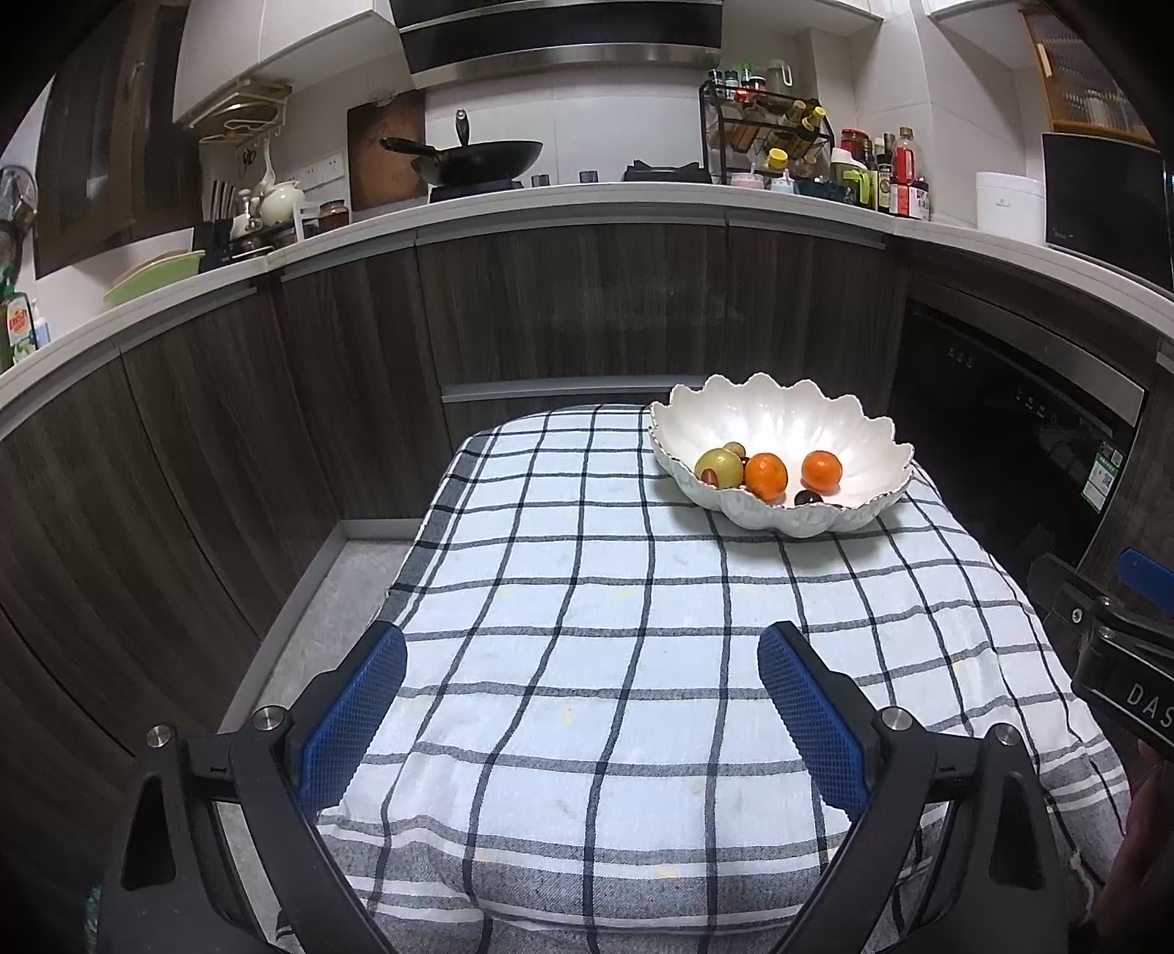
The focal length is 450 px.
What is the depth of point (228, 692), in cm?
61.0
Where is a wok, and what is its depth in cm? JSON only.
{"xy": [478, 161], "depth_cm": 77.8}
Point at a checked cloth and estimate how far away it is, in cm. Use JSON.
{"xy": [588, 624], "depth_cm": 31.9}
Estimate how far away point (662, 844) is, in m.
0.18
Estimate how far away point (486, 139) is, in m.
1.00
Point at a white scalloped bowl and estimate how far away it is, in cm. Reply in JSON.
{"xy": [778, 421], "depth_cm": 52.2}
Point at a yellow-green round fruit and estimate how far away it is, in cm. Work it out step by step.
Position in the image: (720, 467)
Edges: (699, 458), (742, 477)
Size in the image = sqrt((742 - 699)^2 + (477 - 458)^2) = 47 px
Real size: about 4.4 cm
Distance = focal length * real size / size in the image = 450 * 4.4 / 47 = 42.1 cm
